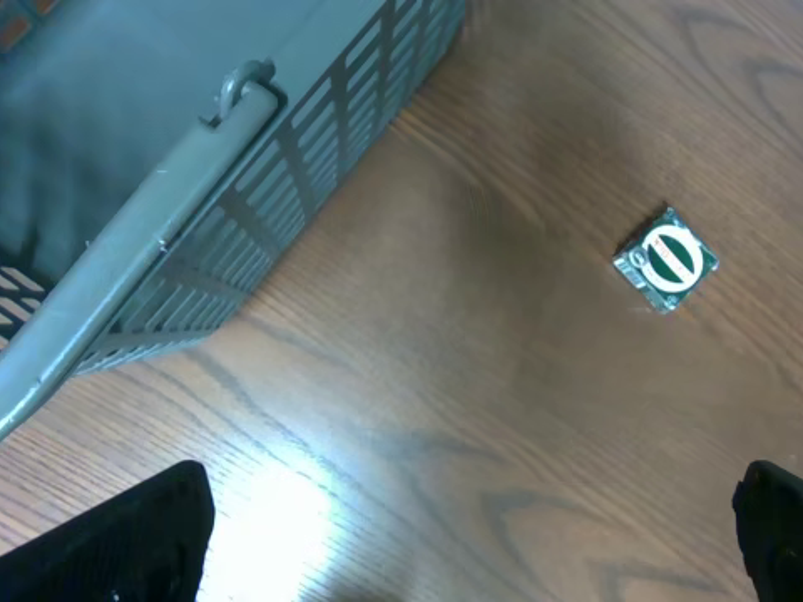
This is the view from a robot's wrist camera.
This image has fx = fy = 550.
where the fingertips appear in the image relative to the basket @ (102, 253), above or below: below
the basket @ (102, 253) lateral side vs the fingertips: left
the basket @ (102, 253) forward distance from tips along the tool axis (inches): 3.2
